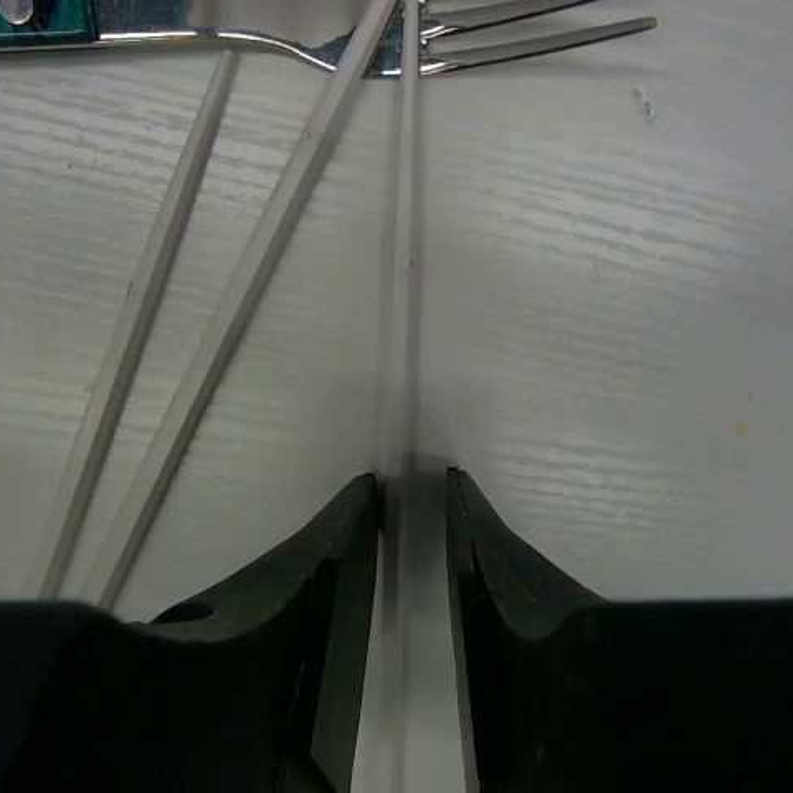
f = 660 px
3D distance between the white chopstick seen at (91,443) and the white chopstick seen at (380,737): 4.0 inches
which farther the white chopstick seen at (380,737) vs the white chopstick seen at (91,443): The white chopstick seen at (380,737)
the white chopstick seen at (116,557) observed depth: 5.9 inches
